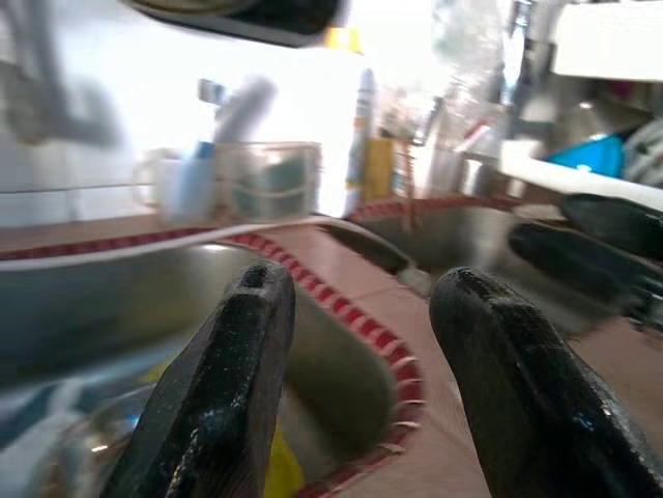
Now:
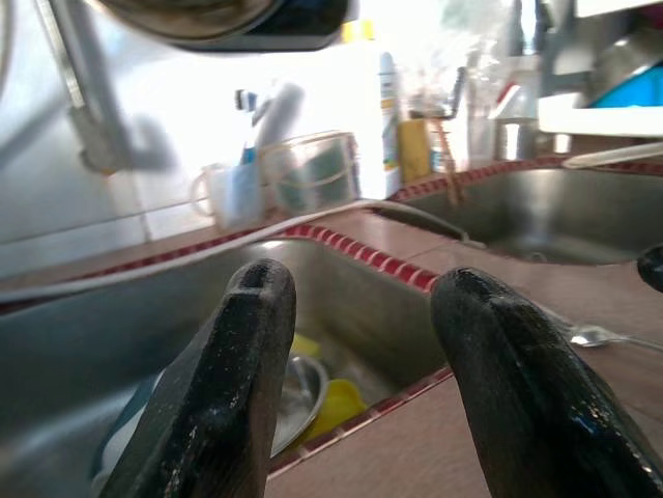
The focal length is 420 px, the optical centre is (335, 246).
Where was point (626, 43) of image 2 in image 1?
[590, 107]
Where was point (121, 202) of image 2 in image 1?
[46, 174]
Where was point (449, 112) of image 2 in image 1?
[419, 139]
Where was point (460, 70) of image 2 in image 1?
[438, 100]
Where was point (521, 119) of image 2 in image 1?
[484, 157]
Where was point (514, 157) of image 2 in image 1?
[470, 192]
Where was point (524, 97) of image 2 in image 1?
[491, 137]
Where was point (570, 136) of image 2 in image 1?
[524, 183]
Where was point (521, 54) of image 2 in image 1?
[498, 101]
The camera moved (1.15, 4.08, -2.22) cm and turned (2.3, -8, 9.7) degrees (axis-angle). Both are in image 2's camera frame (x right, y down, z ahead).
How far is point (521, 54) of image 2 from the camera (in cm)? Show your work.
In image 1: (498, 101)
Lens distortion: small
Corrected for the turn = (498, 101) rotated by (-2.3, 8, -9.7) degrees = (539, 80)
Disparity in y = 80 - 54 = 26 px
Pixels from centre = 80 - 246 = -166 px
Depth = (focal length · move down - pixels from centre · move ahead) / disparity = (420 · 4.08 - (-166) · (-2.22)) / 26 = (1713.6 - 368.52) / 26 = 1345.08 / 26 = 51.7 cm
